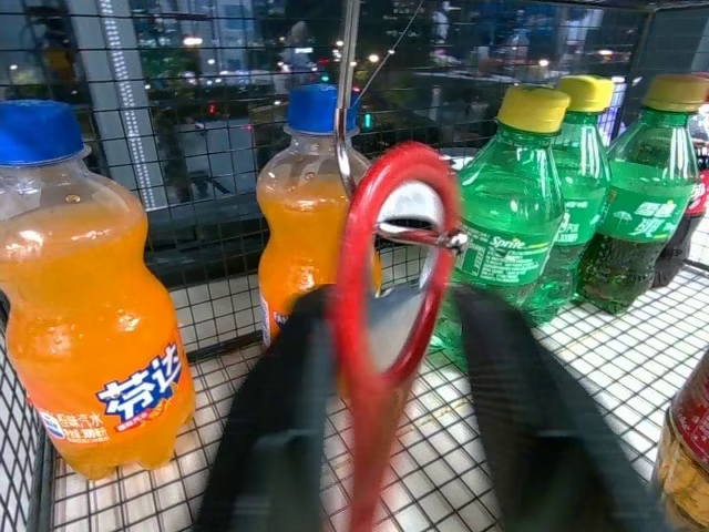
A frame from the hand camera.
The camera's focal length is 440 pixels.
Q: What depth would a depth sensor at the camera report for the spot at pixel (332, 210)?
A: roughly 19.3 cm
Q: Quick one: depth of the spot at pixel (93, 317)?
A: roughly 16.8 cm
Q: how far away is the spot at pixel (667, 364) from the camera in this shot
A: roughly 28.8 cm
